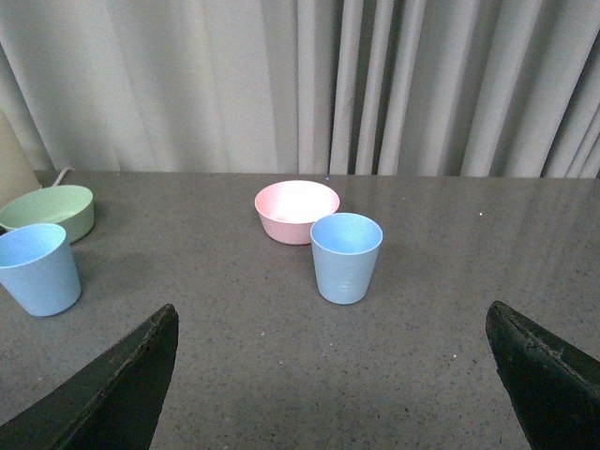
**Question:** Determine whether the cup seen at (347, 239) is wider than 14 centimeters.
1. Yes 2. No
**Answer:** 2

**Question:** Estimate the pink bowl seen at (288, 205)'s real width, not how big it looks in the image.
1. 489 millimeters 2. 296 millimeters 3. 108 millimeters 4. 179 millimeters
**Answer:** 3

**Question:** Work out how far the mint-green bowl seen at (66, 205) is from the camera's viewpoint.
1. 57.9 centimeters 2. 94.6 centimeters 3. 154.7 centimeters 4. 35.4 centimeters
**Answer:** 1

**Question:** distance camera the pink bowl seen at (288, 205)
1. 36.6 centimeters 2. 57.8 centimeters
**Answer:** 2

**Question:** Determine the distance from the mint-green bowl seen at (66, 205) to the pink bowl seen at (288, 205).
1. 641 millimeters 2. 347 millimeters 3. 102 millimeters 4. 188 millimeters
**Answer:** 2

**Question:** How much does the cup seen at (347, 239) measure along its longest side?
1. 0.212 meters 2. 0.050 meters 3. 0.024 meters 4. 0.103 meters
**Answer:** 4

